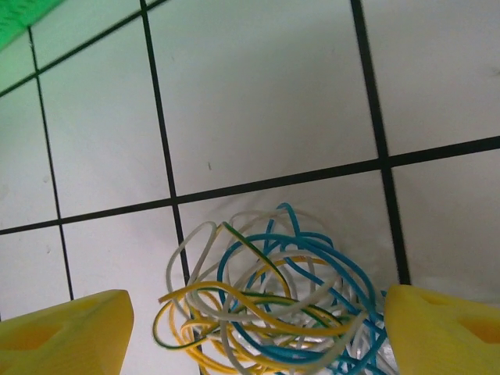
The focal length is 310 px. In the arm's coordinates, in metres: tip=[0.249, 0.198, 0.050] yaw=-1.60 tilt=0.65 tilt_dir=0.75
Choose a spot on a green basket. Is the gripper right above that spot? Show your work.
Green basket: at (19, 15)
Going straight down, the gripper lands at: (296, 274)
Offset right in the image ≈ -0.159 m
Offset up in the image ≈ 0.137 m
Image right, in the arm's axes = (cos(yaw), sin(yaw)) = (cos(-1.60), sin(-1.60)) = (-0.029, -1.000)
Image up, in the arm's axes = (-sin(yaw), cos(yaw)) = (1.000, -0.029)
Move = offset right * image right + offset up * image up = -0.159 * (-0.029, -1.000) + 0.137 * (1.000, -0.029) = (0.142, 0.155) m
New position = tip + move = (0.249, 0.198) + (0.142, 0.155) = (0.391, 0.353) m
Length of the move = sqrt(0.142^2 + 0.155^2) = 0.210 m
Lined up (within 0.02 m)? 0.210 >= 0.02, so no
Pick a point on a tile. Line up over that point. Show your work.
Tile: at (262, 85)
Going straight down, the gripper lands at: (296, 274)
Offset right in the image ≈ -0.014 m
Offset up in the image ≈ 0.079 m
Image right, in the arm's axes = (cos(yaw), sin(yaw)) = (cos(-1.60), sin(-1.60)) = (-0.029, -1.000)
Image up, in the arm's axes = (-sin(yaw), cos(yaw)) = (1.000, -0.029)
Move = offset right * image right + offset up * image up = -0.014 * (-0.029, -1.000) + 0.079 * (1.000, -0.029) = (0.079, 0.012) m
New position = tip + move = (0.249, 0.198) + (0.079, 0.012) = (0.328, 0.210) m
Length of the move = sqrt(0.079^2 + 0.012^2) = 0.080 m
Lined up before the move (within 0.02 m)? 0.080 >= 0.02, so no
